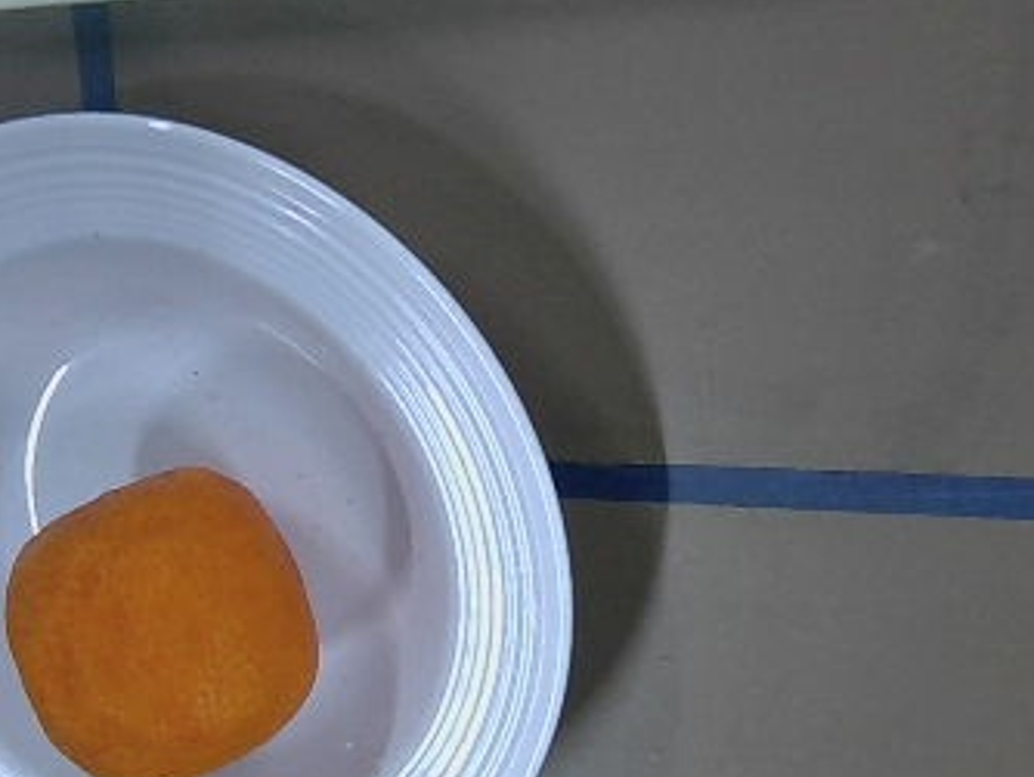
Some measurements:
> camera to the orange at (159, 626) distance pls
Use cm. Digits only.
32
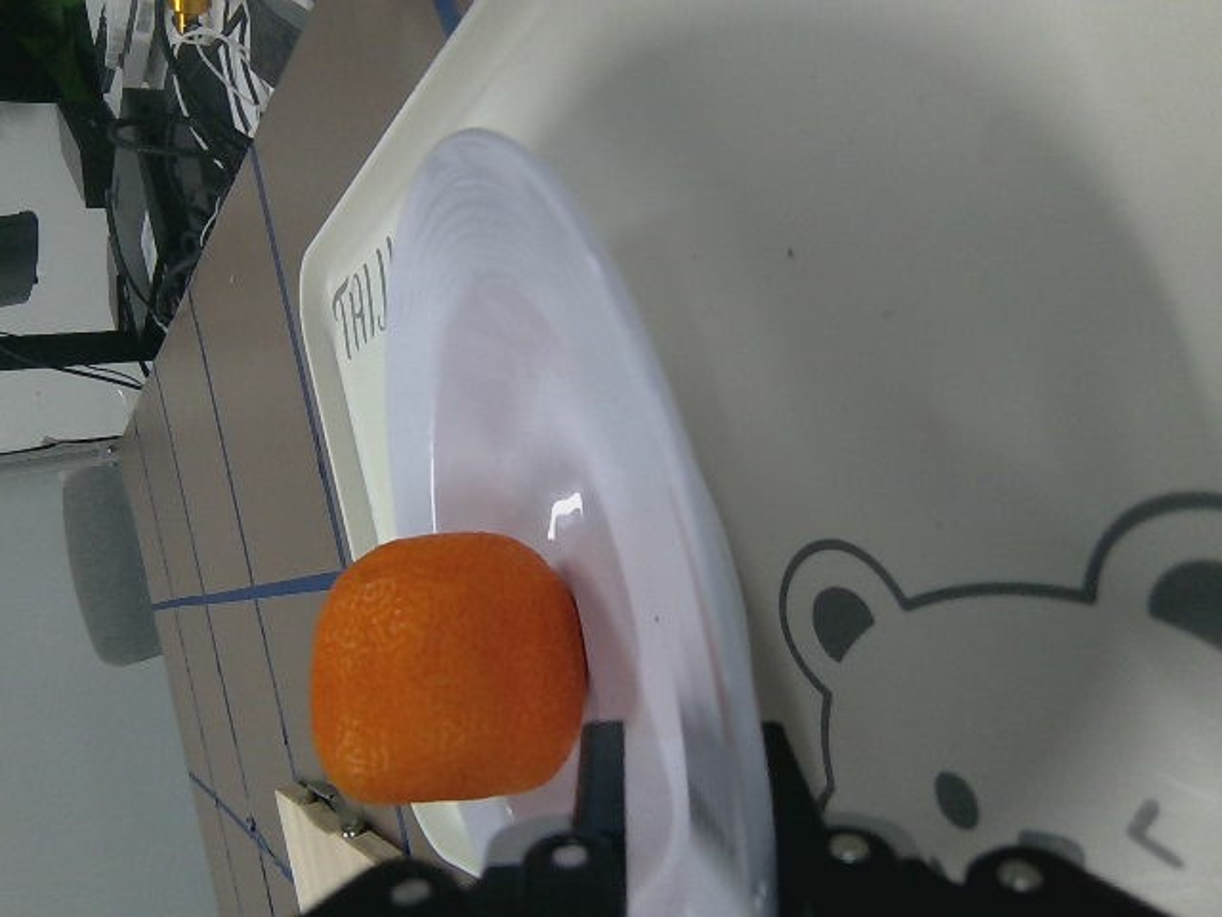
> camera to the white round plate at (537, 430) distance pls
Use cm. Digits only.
24
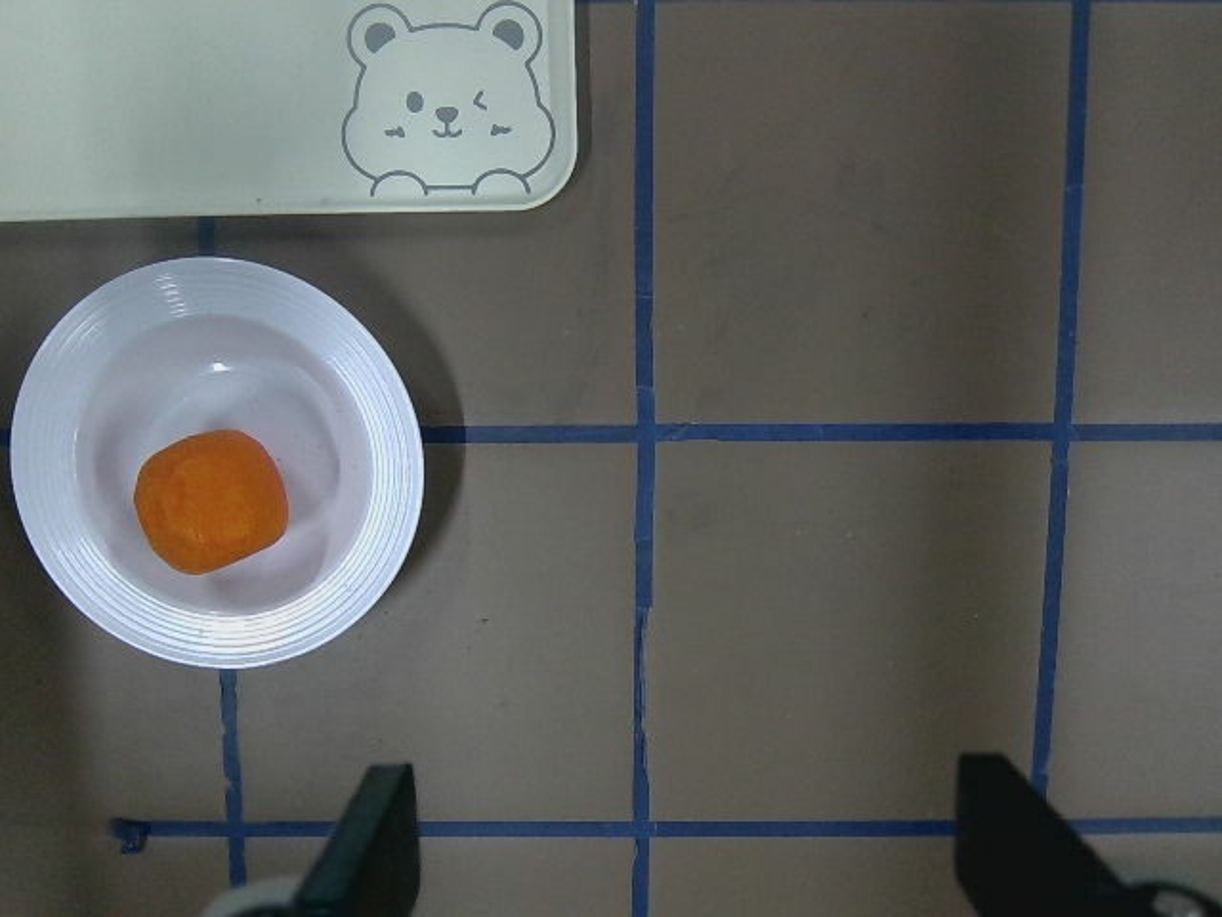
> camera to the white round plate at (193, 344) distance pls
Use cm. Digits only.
48
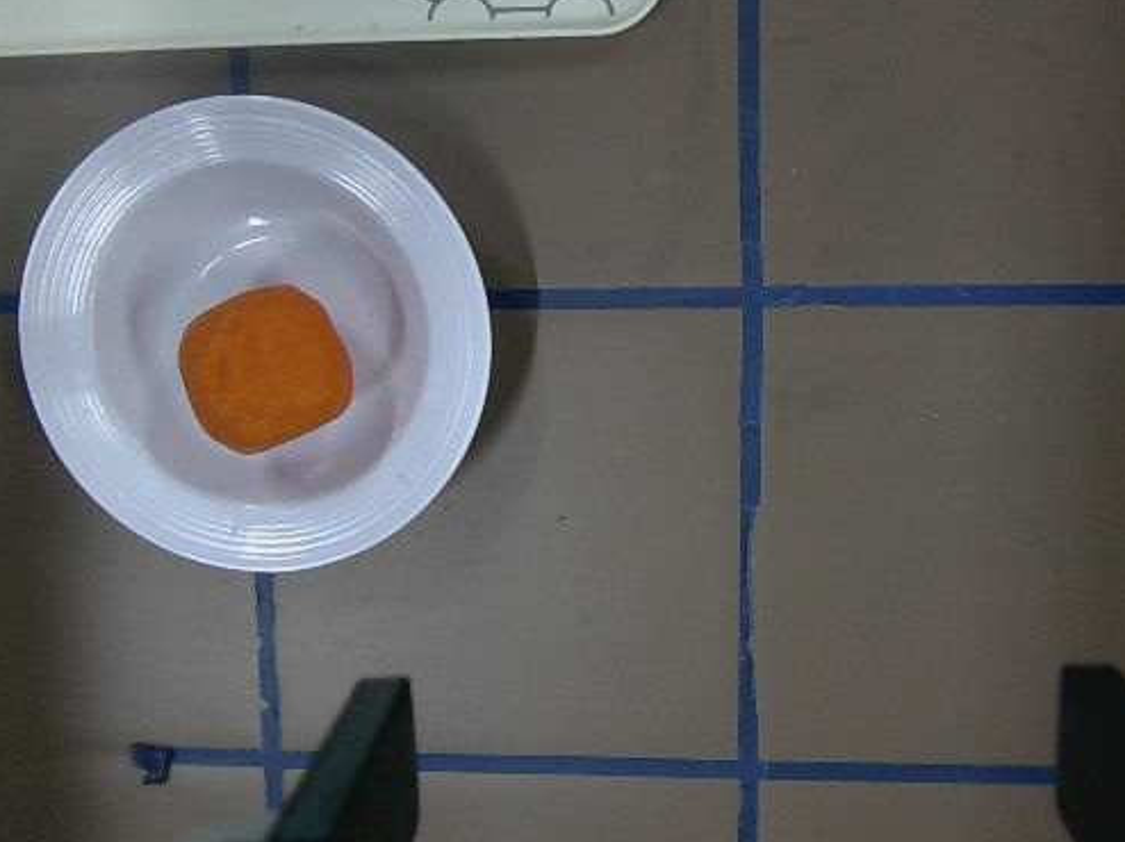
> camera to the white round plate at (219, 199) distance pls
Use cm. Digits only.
49
